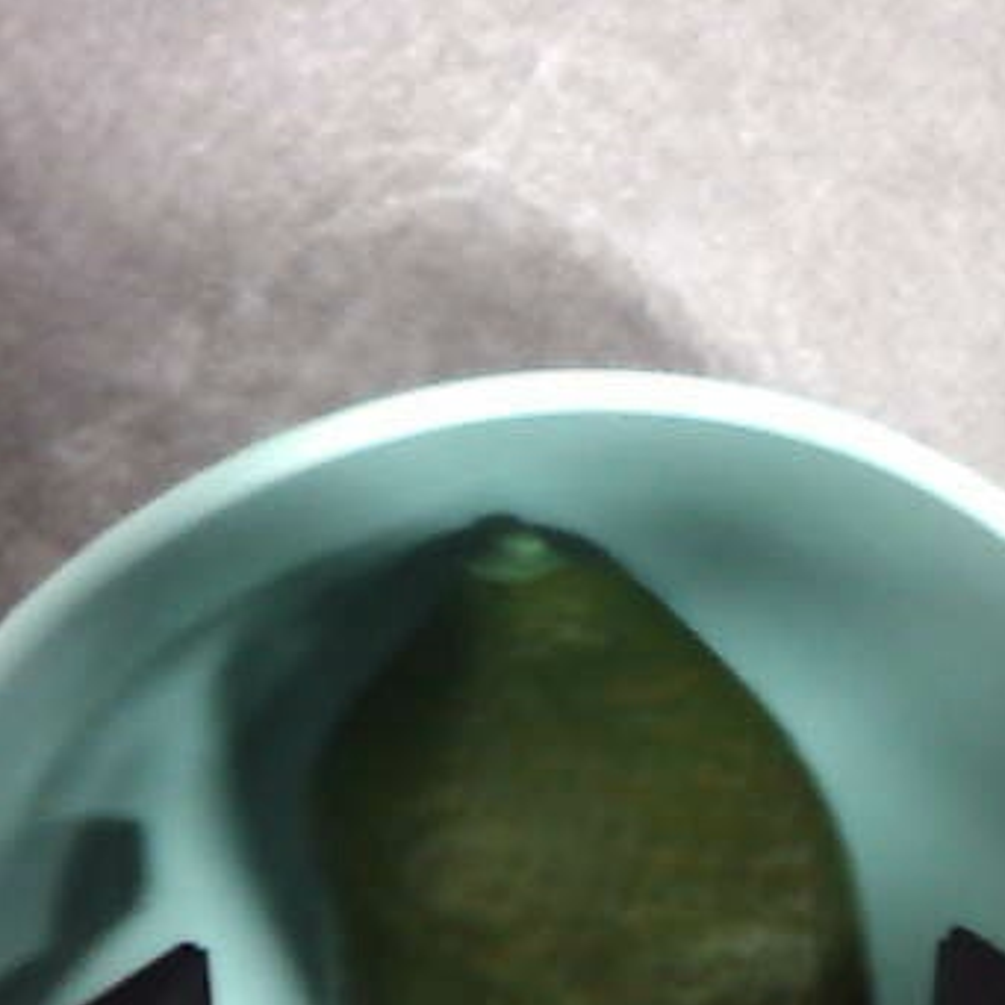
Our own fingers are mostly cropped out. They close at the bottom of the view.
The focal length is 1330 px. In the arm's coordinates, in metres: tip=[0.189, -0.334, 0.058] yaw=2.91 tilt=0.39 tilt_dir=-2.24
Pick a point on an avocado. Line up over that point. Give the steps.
Avocado: at (602, 950)
Spot straight below the gripper: (589, 974)
Gap right in the image ≈ -0.002 m
Gap up in the image ≈ 0.006 m
Image right, in the arm's axes = (cos(yaw), sin(yaw)) = (cos(2.91), sin(2.91)) = (-0.973, 0.230)
Image up, in the arm's axes = (-sin(yaw), cos(yaw)) = (-0.230, -0.973)
Move = gap right × image right + gap up × image up = -0.002 × (-0.973, 0.230) + 0.006 × (-0.230, -0.973) = (0.001, -0.006) m
Target = tip + move = (0.189, -0.334) + (0.001, -0.006) = (0.190, -0.340) m
Distance to move = √(0.001² + (-0.006)²) = 0.006 m
Lined up already (within 0.02 m)? 0.006 < 0.02, so yes
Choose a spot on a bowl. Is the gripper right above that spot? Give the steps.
Bowl: at (1000, 744)
Spot straight below the gripper: (589, 974)
Gap right in the image ≈ 0.042 m
Gap up in the image ≈ 0.020 m
Image right, in the arm's axes = (cos(yaw), sin(yaw)) = (cos(2.91), sin(2.91)) = (-0.973, 0.230)
Image up, in the arm's axes = (-sin(yaw), cos(yaw)) = (-0.230, -0.973)
Move = gap right × image right + gap up × image up = 0.042 × (-0.973, 0.230) + 0.020 × (-0.230, -0.973) = (-0.045, -0.010) m
Target = tip + move = (0.189, -0.334) + (-0.045, -0.010) = (0.144, -0.344) m
Distance to move = √((-0.045)² + (-0.010)²) = 0.046 m
Lined up (within 0.02 m)? 0.046 ≥ 0.02, so no
